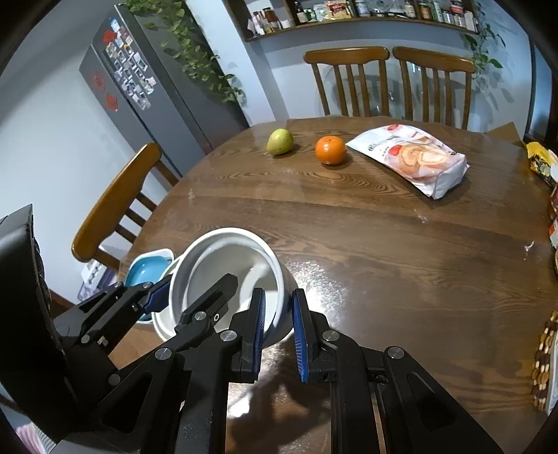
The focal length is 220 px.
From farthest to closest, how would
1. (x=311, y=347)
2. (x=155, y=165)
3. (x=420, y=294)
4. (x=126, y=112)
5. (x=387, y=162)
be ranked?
1. (x=126, y=112)
2. (x=155, y=165)
3. (x=387, y=162)
4. (x=420, y=294)
5. (x=311, y=347)

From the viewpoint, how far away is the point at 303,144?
0.47 metres

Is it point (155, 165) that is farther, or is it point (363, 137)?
point (155, 165)

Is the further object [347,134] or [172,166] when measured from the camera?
[172,166]

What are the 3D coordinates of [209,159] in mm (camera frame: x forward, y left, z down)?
(595, 202, -241)

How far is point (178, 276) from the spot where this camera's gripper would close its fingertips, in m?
0.07

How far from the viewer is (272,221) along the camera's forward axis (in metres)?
0.36

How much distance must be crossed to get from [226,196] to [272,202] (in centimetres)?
11.9

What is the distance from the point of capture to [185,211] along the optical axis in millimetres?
473

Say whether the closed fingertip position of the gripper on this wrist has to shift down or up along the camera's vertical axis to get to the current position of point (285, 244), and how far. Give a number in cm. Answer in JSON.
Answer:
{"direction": "up", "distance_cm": 2.8}

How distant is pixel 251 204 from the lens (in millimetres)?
402

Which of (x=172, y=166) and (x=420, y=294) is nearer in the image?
(x=420, y=294)

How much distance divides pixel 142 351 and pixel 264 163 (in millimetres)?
464

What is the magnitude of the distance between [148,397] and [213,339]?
0.04 metres

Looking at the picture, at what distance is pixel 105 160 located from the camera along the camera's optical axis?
1.26 metres

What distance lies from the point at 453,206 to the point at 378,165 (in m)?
0.16

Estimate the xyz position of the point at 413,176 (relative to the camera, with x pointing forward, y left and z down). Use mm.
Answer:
(275, -213, -97)

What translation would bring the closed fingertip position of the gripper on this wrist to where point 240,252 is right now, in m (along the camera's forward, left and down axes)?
(0.023, 0.027, -0.027)

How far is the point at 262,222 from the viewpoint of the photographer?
1.204ft

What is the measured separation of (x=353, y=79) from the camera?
2.726 ft

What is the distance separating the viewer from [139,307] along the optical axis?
12.1 centimetres

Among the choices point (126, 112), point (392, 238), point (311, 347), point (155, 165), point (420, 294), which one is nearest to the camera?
point (311, 347)

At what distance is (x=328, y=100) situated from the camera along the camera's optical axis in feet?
3.66

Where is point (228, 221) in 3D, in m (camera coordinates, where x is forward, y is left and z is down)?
(0.397, 0.091, -0.032)

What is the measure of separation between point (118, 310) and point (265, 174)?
394 mm

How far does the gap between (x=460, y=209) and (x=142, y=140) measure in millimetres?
1812

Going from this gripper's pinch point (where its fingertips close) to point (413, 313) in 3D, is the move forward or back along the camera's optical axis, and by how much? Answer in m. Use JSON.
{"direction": "forward", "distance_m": 0.076}
